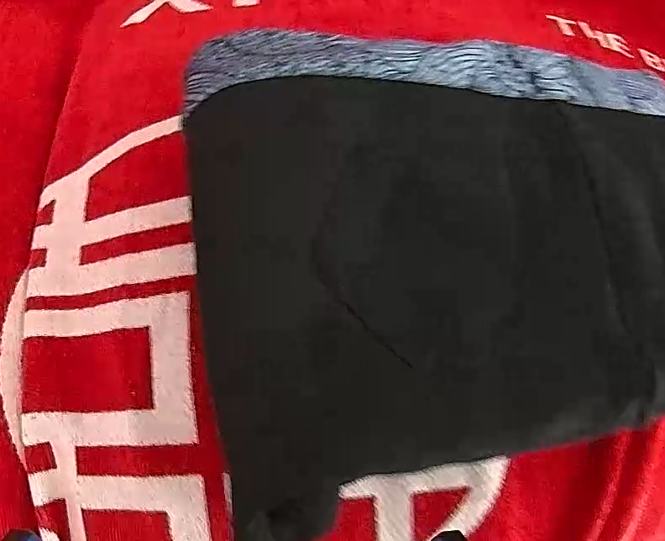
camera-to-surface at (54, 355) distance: 23.8 cm.
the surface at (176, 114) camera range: 29.5 cm.
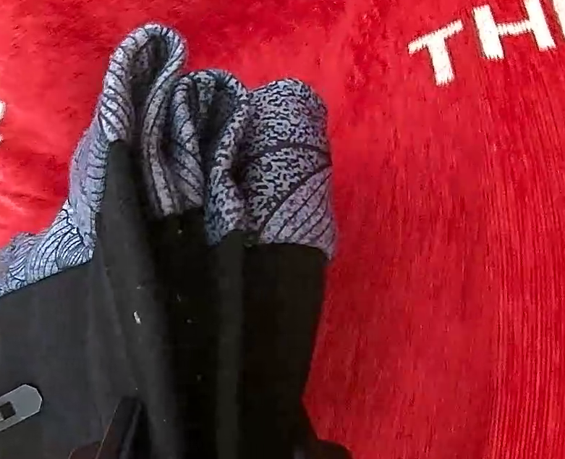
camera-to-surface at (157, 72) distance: 10.5 cm.
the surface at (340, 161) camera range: 19.9 cm.
